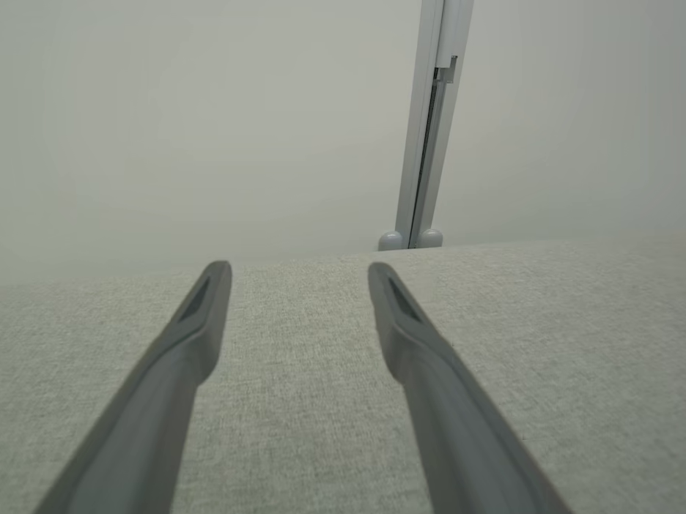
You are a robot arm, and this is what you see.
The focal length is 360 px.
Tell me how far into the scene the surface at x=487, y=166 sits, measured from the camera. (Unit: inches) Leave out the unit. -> 23.2
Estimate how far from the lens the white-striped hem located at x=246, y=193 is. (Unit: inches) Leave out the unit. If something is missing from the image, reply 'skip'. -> skip
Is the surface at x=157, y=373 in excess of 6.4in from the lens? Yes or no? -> No
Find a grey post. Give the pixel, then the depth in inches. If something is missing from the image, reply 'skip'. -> x=428, y=141, 22.2in
